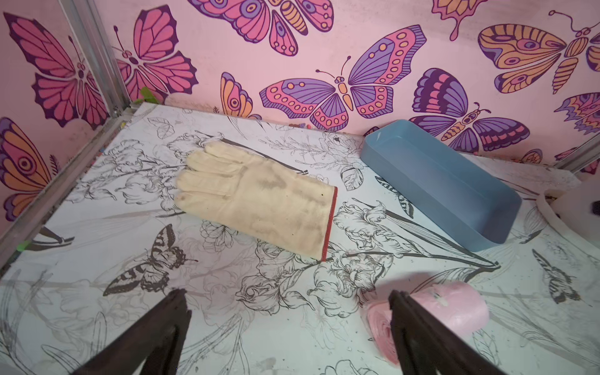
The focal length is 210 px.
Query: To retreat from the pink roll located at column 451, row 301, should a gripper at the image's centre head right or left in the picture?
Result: left
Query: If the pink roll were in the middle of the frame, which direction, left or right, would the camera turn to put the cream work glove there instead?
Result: left
